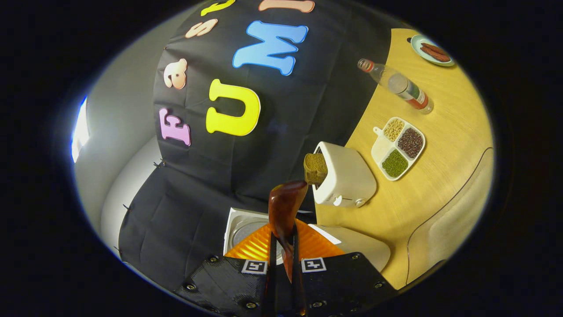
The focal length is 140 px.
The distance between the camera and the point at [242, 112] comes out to 0.662 meters.
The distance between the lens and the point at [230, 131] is 0.719 meters.
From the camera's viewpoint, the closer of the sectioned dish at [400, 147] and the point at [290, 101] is the sectioned dish at [400, 147].
